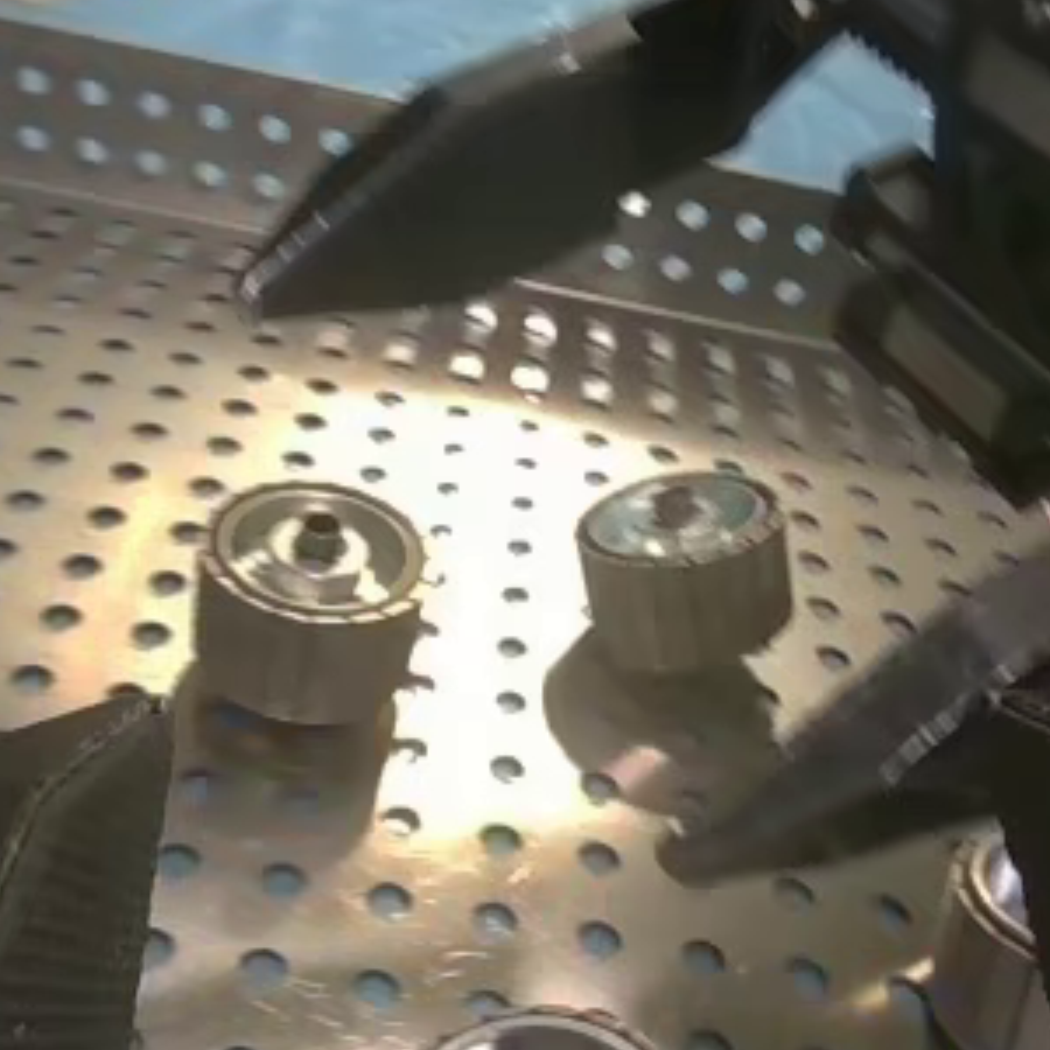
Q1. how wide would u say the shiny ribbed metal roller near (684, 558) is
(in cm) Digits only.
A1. 3

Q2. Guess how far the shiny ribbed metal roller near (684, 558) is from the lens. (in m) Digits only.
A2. 0.22

